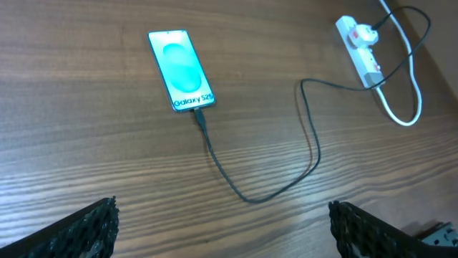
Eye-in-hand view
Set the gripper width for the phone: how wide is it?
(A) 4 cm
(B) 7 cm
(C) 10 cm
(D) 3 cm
(B) 7 cm
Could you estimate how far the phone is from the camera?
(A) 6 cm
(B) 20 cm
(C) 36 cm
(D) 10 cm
(C) 36 cm
